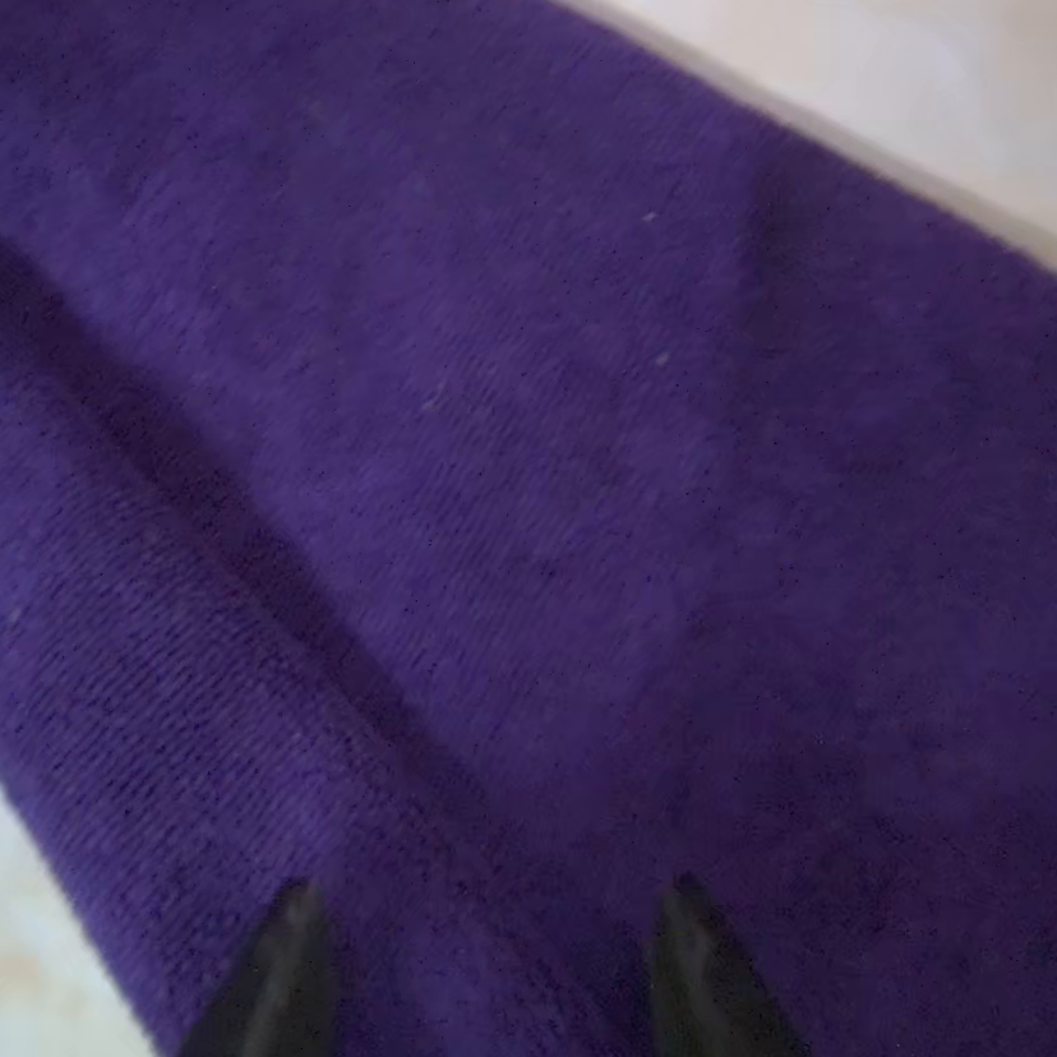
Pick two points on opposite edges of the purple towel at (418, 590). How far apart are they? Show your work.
Actual size ≈ 13.4 cm
Edges: (172, 1045), (696, 80)
Apparent size = √((696 - 172)² + (1045 - 80)²) = 1098 px
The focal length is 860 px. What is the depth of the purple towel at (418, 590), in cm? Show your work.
Depth = focal length · actual size / apparent size = 860 · 13.4 / 1098 = 10.5 cm
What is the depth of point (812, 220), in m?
0.109
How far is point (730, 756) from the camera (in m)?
0.103
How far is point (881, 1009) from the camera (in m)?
0.095
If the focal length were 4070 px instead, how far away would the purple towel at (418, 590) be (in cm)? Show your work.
Depth = focal length · actual size / apparent size = 4070 · 13.4 / 1098 = 49.7 cm
